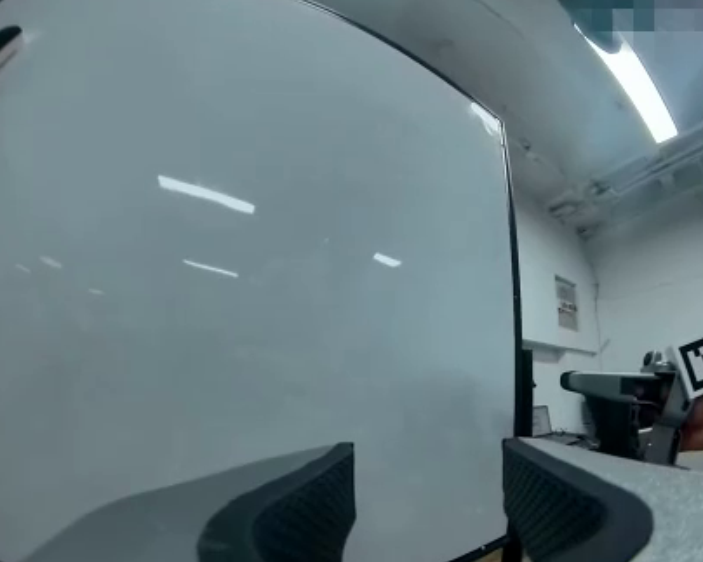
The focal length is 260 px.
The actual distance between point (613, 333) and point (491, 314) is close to 3.28 m.
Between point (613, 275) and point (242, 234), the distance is 3.76 m.
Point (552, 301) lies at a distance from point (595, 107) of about 1.94 m.
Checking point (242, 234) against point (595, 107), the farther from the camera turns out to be point (595, 107).
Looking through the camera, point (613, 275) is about 2.20 m away.
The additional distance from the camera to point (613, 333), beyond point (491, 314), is 1.68 m.
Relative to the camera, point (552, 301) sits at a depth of 2.14 m.
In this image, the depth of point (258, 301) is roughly 0.26 m.
